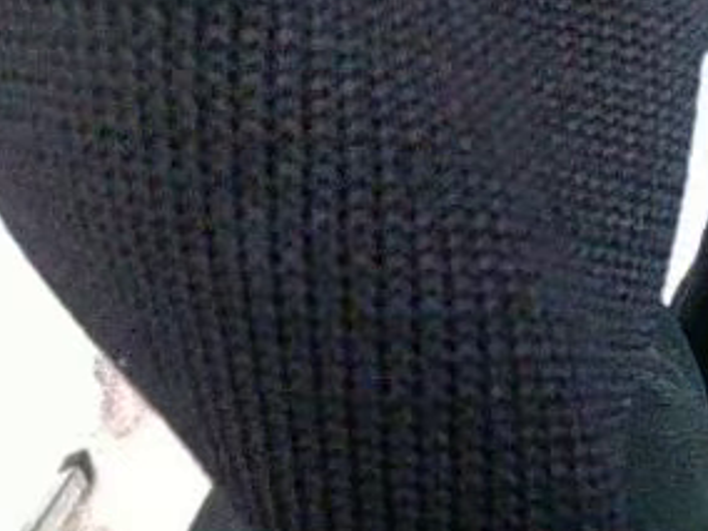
<question>Depth reading at the spot at pixel (98, 275)? Tell me briefly.</question>
<answer>I'd say 6.2 cm.</answer>
<question>Estimate the camera's range to the spot at pixel (619, 175). Tell me briefly.</question>
<answer>The spot at pixel (619, 175) sits about 6.3 cm away.</answer>
<question>I want to know how far the spot at pixel (594, 175) is from the camera. Tell me briefly.</question>
<answer>Looks like 6.2 cm.</answer>
<question>Depth of the spot at pixel (148, 332) from the viewer? Tell me briefly.</question>
<answer>It's 6.1 cm away.</answer>
<question>Estimate the camera's range to the spot at pixel (190, 315). Tell me briefly.</question>
<answer>It's roughly 5.9 cm from the lens.</answer>
